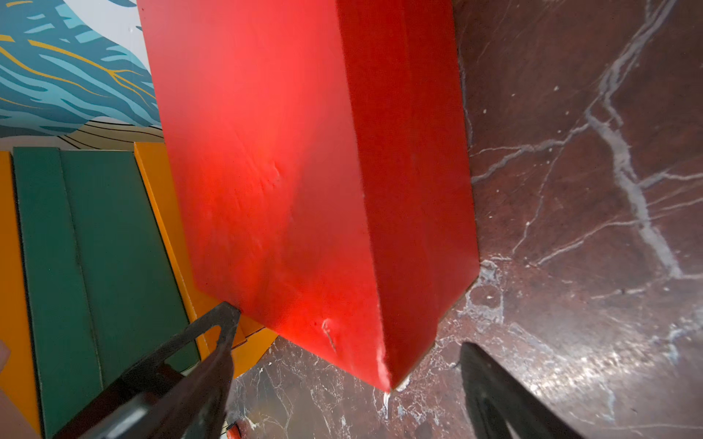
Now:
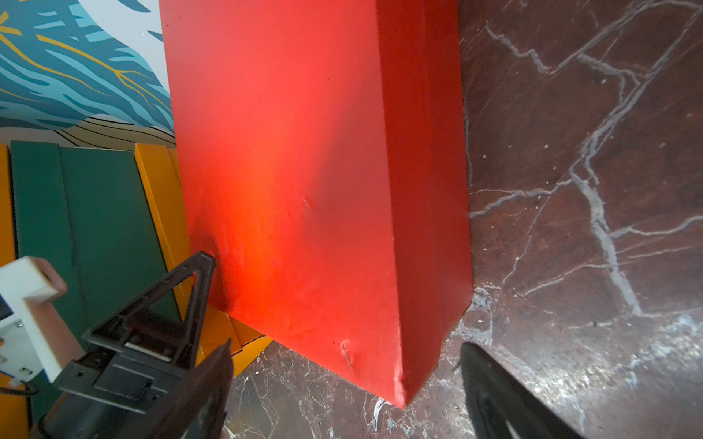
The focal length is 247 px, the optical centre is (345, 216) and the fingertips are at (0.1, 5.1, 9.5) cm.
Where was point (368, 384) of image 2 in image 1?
[352, 366]
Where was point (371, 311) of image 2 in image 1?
[348, 285]
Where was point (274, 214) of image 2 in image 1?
[249, 188]
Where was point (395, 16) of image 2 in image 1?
out of view
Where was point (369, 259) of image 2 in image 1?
[343, 224]
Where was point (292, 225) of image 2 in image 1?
[266, 197]
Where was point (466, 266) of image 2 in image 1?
[470, 237]
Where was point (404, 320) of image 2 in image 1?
[384, 293]
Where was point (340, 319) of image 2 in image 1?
[319, 296]
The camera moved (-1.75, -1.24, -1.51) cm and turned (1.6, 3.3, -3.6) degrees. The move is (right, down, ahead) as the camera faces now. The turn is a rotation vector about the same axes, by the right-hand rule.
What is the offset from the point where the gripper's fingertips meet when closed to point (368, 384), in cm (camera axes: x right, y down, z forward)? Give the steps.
Same point in image 1: (352, 366)
Lens distortion: small
Corrected for the turn = (352, 366) rotated by (-1.6, -3.3, 3.6) degrees = (328, 375)
Disparity in x = 328 − 368 = -40 px
Pixels from centre = 328 − 345 = -17 px
Depth = (focal length × move right − pixels from centre × move ahead) / disparity = (247 × (-1.75) − (-17) × (-1.51)) / (-40) = (-432.25 − 25.67) / (-40) = -457.92 / (-40) = 11.4 cm
Right of the camera ≈ 1.1 cm
Down from the camera ≈ 7.2 cm
Offset = (right, down, depth) − fingertips = (1.1, 7.2, 11.4) − (0.1, 5.1, 9.5) = (1.0, 2.1, 1.9) cm
Between the fingers? no
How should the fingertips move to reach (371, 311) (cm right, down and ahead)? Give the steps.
Same point in image 1: (348, 285)
Lens distortion: small
Corrected for the turn = (348, 285) rotated by (-1.6, -3.3, 3.6) degrees = (329, 292)
Disparity in x = 329 − 371 = -42 px
Pixels from centre = 329 − 345 = -16 px
Depth = (focal length × move right − pixels from centre × move ahead) / disparity = (247 × (-1.75) − (-16) × (-1.51)) / (-42) = (-432.25 − 24.16) / (-42) = -456.41 / (-42) = 10.9 cm
Right of the camera ≈ 1.1 cm
Down from the camera ≈ 3.9 cm
Offset = (right, down, depth) − fingertips = (1.1, 3.9, 10.9) − (0.1, 5.1, 9.5) = (1.0, -1.2, 1.4) cm
Between the fingers? no
